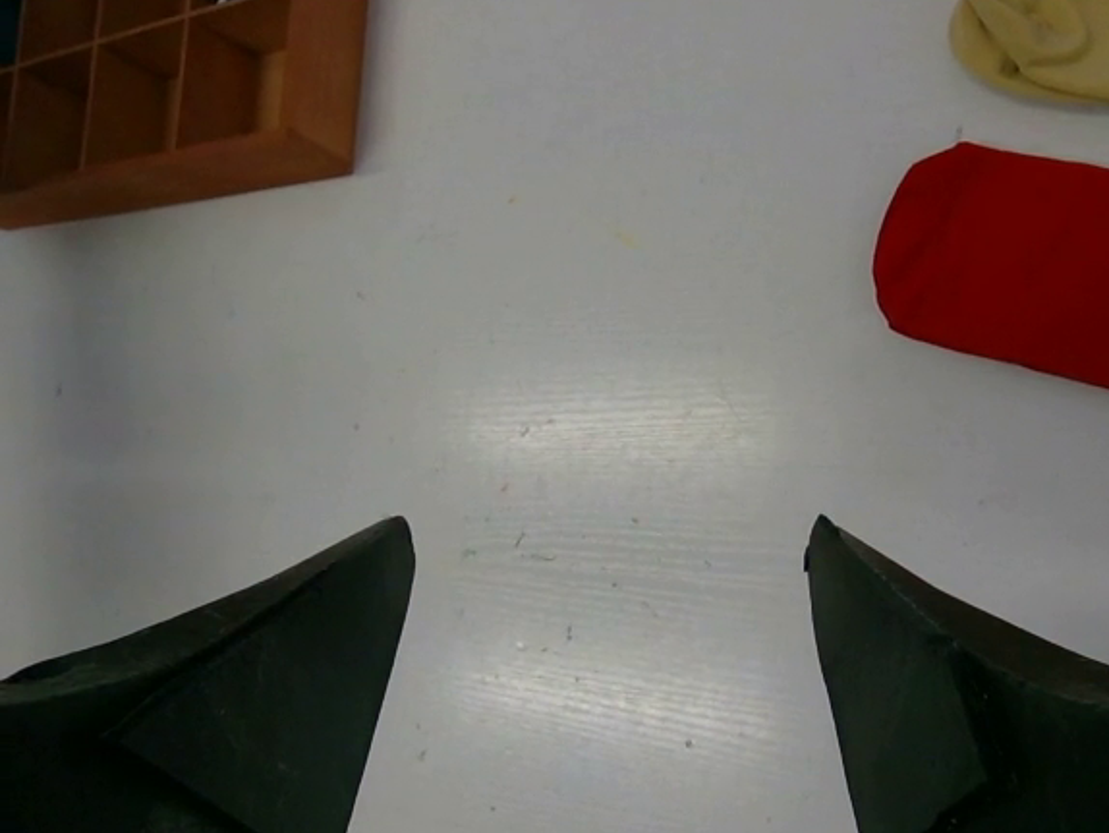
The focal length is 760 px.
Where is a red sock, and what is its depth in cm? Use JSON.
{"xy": [1092, 275], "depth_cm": 28.1}
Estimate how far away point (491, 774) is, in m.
0.374
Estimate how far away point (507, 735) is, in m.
0.372
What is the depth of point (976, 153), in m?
0.300
